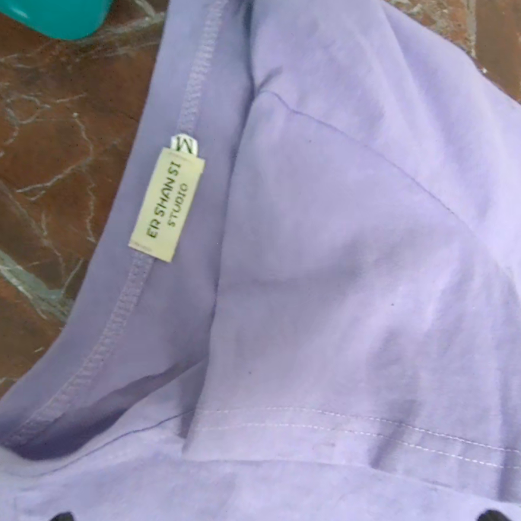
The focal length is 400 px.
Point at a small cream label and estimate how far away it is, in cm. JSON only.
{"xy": [174, 181], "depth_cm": 15.3}
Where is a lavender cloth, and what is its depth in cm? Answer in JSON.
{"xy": [277, 418], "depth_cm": 16.3}
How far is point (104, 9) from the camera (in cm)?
13.8
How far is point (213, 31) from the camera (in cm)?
16.4
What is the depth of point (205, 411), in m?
0.146
